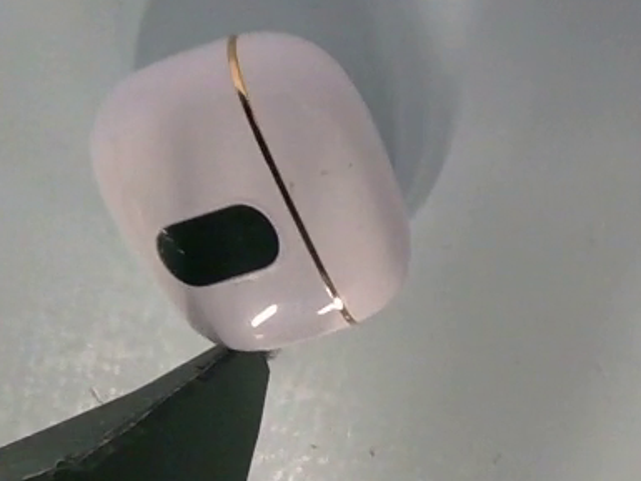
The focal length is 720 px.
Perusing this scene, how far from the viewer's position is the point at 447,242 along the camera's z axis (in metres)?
0.144

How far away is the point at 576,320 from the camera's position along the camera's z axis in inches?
5.96

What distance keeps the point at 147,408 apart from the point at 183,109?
1.74 inches

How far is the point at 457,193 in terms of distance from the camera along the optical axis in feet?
0.454

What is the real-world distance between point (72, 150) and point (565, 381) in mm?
113

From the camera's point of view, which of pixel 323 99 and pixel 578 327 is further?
pixel 578 327

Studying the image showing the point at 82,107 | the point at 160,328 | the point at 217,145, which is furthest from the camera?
the point at 160,328

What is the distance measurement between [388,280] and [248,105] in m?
0.037

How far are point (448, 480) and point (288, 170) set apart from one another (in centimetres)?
10.1

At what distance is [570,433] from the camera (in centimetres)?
16.7

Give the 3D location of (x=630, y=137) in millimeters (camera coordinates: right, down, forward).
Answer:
(60, -20, 131)

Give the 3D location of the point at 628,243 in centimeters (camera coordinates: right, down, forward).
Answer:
(6.5, 0.1, 14.2)

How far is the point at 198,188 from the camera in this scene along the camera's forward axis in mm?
115

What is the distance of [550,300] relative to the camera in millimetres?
149

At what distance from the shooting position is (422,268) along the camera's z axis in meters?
0.147

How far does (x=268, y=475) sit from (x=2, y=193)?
0.085 meters

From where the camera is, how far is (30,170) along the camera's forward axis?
14.0 cm

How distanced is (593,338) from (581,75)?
2.40 inches

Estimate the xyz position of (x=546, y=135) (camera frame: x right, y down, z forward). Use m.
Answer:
(0.043, -0.020, 0.132)

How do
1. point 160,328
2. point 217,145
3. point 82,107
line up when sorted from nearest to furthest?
1. point 217,145
2. point 82,107
3. point 160,328

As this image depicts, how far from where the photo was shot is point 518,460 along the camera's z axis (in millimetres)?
172

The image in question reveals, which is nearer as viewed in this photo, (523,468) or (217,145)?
(217,145)

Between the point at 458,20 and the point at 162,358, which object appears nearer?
the point at 458,20
